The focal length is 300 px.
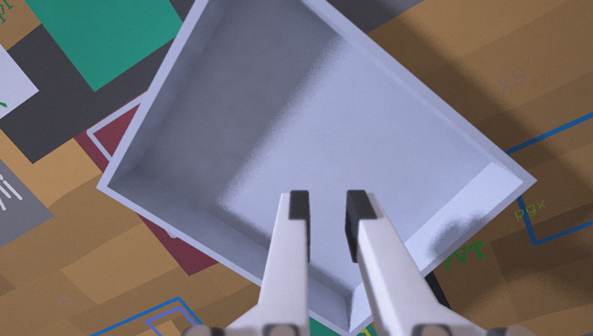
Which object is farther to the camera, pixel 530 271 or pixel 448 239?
pixel 530 271

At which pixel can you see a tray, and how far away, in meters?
(310,129), 0.157 meters

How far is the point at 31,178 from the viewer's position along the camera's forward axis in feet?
0.587

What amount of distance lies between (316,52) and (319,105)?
2.5 centimetres

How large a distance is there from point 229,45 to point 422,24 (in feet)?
0.295

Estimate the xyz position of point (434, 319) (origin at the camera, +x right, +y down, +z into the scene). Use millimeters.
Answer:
(28, 30, 61)

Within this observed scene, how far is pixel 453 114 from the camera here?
0.125 metres

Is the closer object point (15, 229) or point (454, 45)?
point (454, 45)

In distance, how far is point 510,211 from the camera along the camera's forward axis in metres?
0.172

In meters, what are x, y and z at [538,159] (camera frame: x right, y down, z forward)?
(0.127, -0.004, 0.160)

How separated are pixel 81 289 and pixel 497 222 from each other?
271 mm

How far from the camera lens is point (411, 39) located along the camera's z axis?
5.60 inches

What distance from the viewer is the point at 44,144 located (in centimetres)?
17.1

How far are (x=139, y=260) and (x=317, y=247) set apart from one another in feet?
0.380

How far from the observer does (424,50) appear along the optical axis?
0.144 metres

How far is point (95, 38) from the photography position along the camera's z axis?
148 millimetres

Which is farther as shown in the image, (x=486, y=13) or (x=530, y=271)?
(x=530, y=271)

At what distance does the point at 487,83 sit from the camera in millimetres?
148
